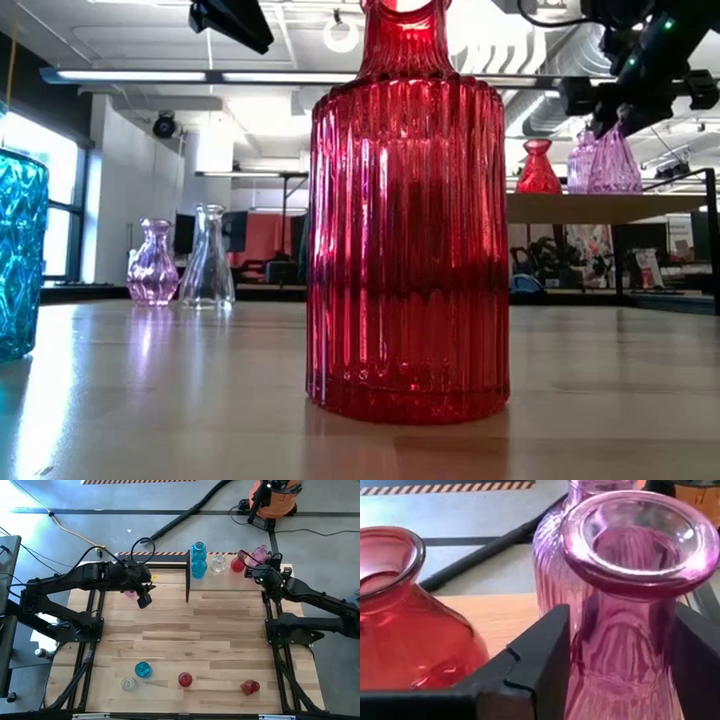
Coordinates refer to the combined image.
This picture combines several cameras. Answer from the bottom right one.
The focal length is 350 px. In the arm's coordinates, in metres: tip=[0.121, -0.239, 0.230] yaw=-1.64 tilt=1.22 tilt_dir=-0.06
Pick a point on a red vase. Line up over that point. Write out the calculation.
Red vase: pixel (379, 618)
Where the gripper would land: (620, 617)
Gap right in the picture ~ -0.091 m
Gap up in the picture ~ 0.015 m
Picture right, in the arm's axes = (cos(yaw), sin(yaw)) = (cos(-1.64), sin(-1.64)) = (-0.069, -0.998)
Picture up, in the arm's axes = (-sin(yaw), cos(yaw)) = (0.998, -0.069)
Move = gap right * picture right + gap up * picture up = -0.091 * (-0.069, -0.998) + 0.015 * (0.998, -0.069) = (0.021, 0.090) m
Target = tip + move = (0.121, -0.239) + (0.021, 0.090) = (0.142, -0.149) m
Distance to move = sqrt(0.021**2 + 0.090**2) = 0.092 m
Lined up already (within 0.02 m)? 0.092 >= 0.02, so no
